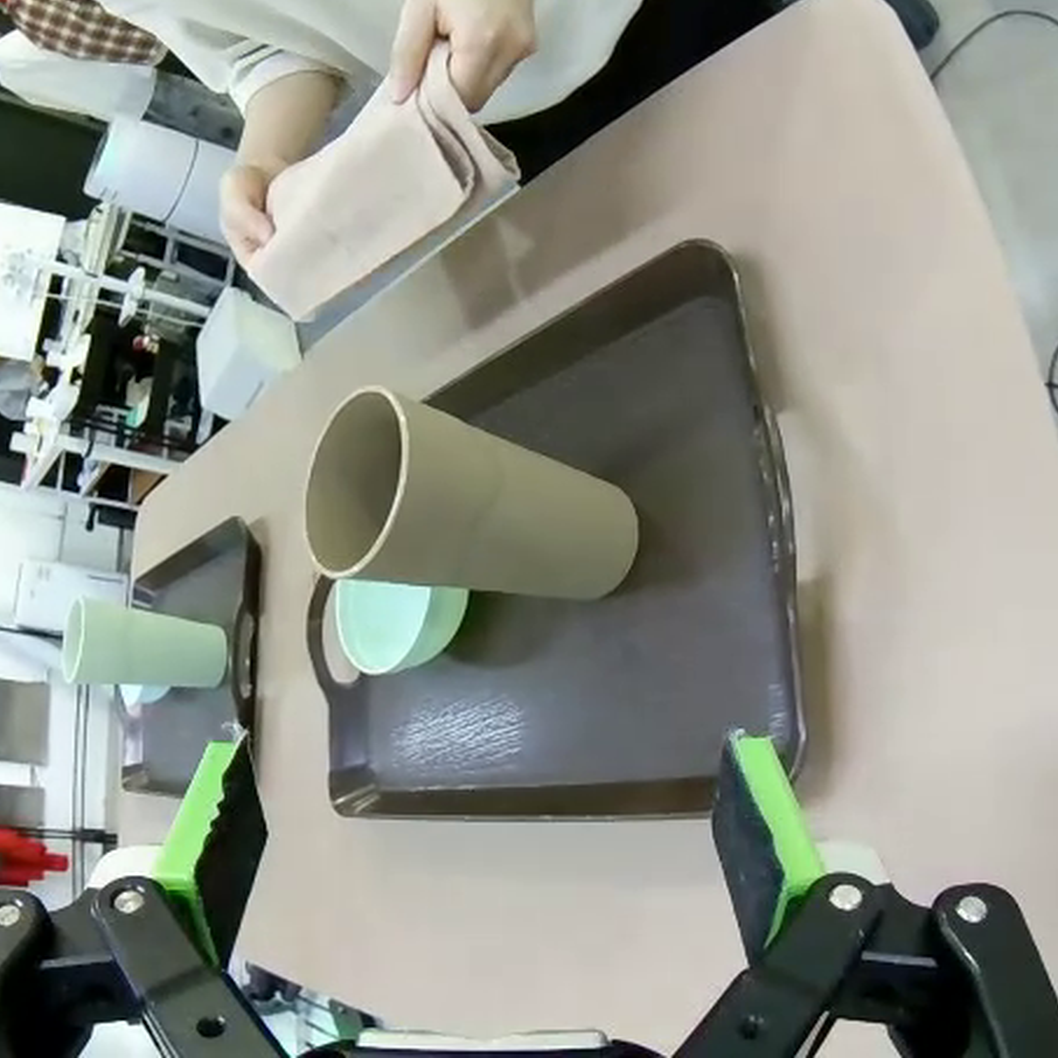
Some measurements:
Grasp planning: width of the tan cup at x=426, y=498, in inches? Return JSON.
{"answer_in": 2.8}
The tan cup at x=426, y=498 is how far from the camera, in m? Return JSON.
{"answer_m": 0.341}
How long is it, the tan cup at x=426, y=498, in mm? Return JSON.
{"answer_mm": 166}
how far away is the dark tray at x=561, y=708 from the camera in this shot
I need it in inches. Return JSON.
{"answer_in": 18.3}
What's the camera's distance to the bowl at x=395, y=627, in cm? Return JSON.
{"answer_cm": 53.3}
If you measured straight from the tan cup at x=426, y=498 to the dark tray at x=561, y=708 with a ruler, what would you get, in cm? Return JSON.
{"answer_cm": 18.2}
